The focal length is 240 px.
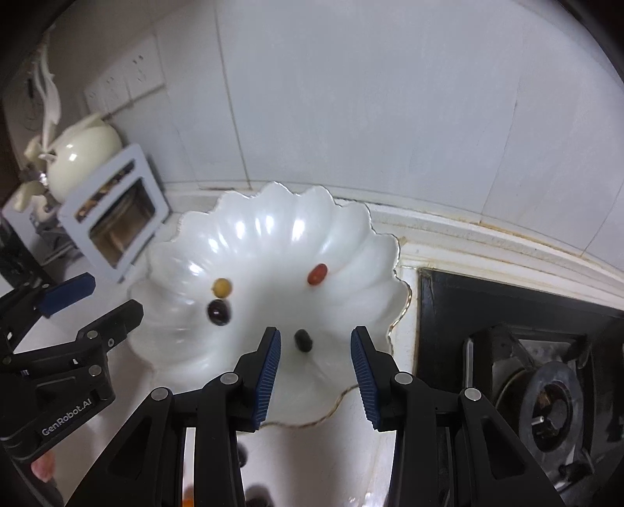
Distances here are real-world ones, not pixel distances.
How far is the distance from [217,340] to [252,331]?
42 millimetres

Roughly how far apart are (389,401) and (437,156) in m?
0.265

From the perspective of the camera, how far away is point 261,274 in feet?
0.954

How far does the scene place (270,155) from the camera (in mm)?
293

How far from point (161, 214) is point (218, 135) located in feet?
0.649

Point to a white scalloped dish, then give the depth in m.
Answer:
(272, 218), 0.307 m

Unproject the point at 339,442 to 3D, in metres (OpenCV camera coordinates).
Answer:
(0.021, 0.157, 0.175)

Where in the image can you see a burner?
(553,406)

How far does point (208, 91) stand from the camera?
0.226m

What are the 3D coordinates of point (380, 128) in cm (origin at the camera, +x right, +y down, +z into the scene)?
(7.2, -15.5, 22.8)

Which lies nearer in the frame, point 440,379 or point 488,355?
point 488,355

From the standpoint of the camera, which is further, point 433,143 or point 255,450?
point 433,143

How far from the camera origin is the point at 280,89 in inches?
8.51

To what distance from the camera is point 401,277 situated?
28.5cm

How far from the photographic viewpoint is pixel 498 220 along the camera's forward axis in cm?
26.1

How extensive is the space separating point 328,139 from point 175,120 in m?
0.238

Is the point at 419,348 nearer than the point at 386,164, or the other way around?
the point at 419,348

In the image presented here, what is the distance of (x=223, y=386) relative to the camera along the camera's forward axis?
0.070 metres

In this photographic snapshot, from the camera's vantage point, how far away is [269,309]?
0.856ft
